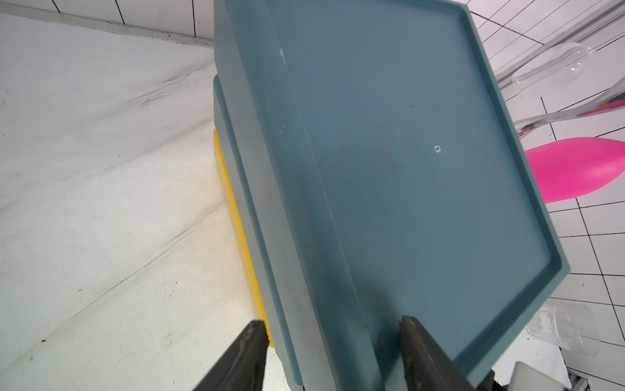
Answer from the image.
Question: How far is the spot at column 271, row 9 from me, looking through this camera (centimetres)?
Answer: 10.1 cm

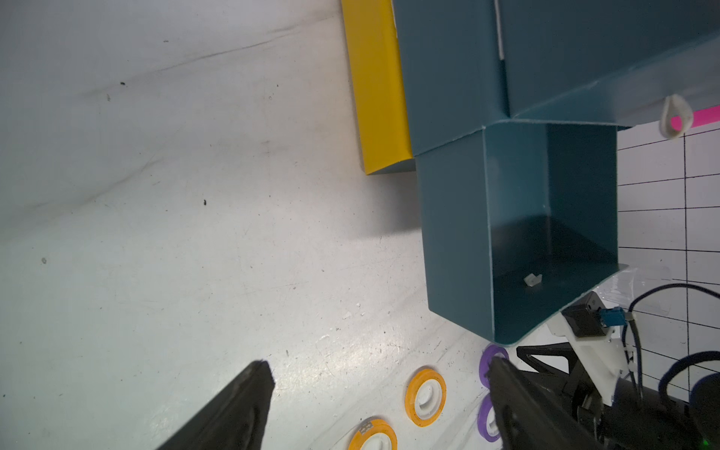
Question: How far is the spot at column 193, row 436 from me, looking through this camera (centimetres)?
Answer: 6.0 cm

